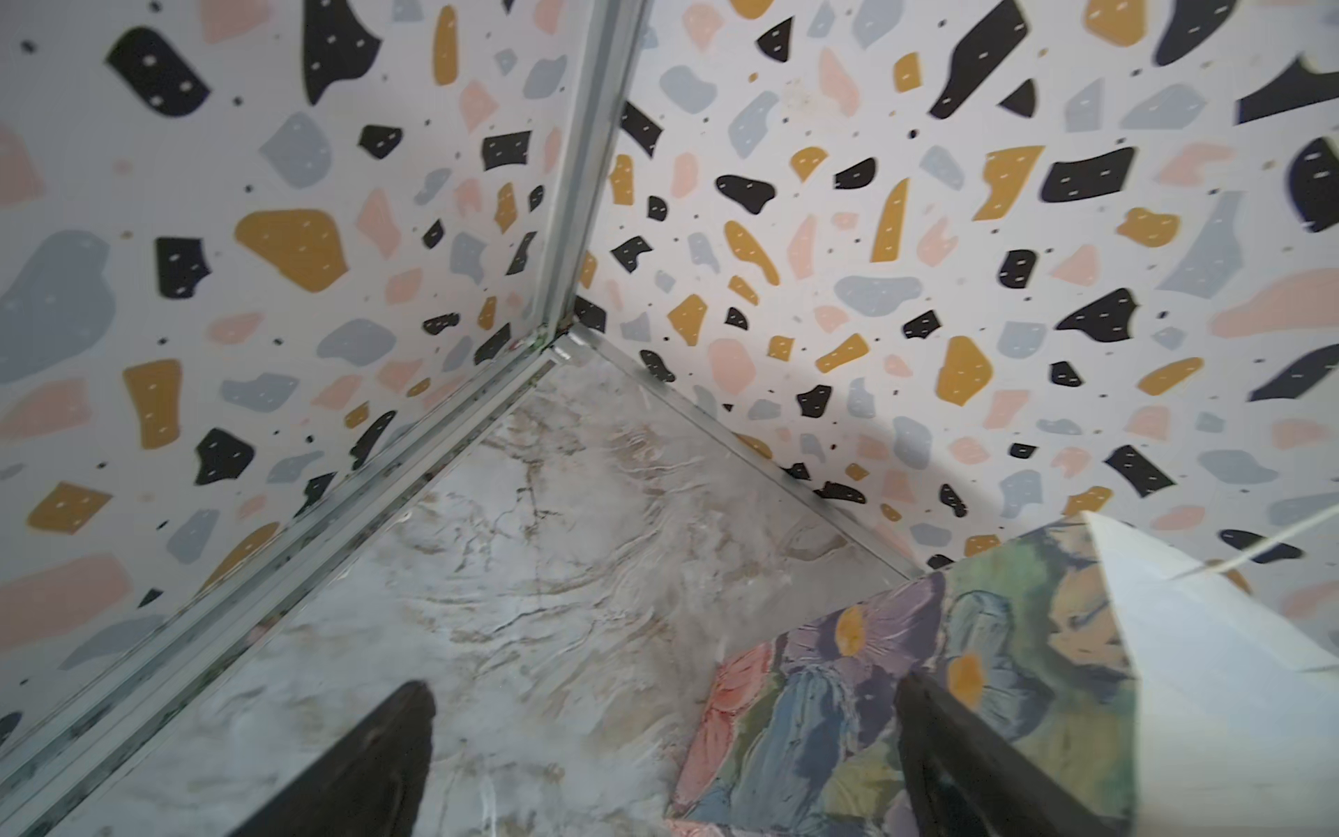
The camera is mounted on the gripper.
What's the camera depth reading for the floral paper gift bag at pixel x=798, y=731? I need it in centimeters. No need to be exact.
25 cm.
